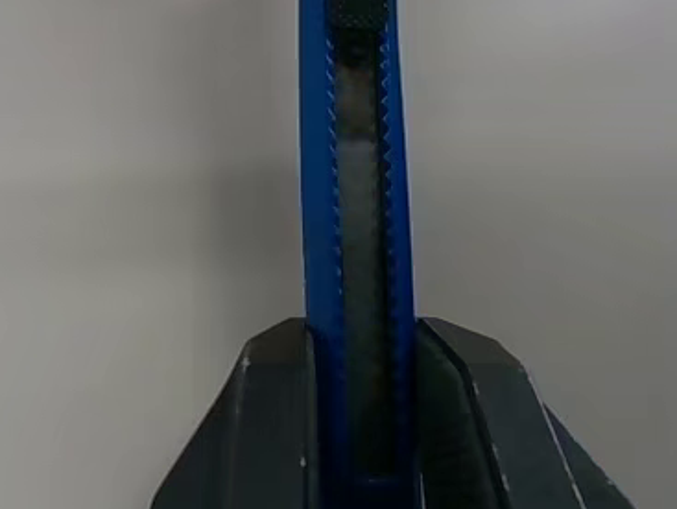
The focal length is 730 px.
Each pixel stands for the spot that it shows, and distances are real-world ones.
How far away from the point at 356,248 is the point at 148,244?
33 mm

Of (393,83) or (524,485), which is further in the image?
(393,83)

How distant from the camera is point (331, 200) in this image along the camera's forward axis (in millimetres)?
93

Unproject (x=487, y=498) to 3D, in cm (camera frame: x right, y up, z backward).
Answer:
(1.3, -2.2, -6.3)

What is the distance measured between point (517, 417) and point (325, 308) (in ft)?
0.10

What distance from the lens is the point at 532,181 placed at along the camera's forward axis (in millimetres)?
110

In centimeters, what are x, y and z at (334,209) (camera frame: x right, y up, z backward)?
(-0.1, 0.6, -9.3)

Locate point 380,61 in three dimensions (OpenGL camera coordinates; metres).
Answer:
(0.005, 0.025, -0.098)

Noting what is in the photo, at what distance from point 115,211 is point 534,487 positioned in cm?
7.4

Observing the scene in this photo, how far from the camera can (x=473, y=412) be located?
0.233 feet

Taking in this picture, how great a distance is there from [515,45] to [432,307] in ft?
0.16

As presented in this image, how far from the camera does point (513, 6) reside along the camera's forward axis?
4.90 inches

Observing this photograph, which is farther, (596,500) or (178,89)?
(178,89)

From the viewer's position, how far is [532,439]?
0.07 m

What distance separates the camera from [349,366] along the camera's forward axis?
8.9 centimetres

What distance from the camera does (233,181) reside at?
0.358ft

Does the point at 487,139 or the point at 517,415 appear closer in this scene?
the point at 517,415

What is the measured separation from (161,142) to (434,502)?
0.07m

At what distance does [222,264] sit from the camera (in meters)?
0.10

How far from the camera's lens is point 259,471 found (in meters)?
0.06
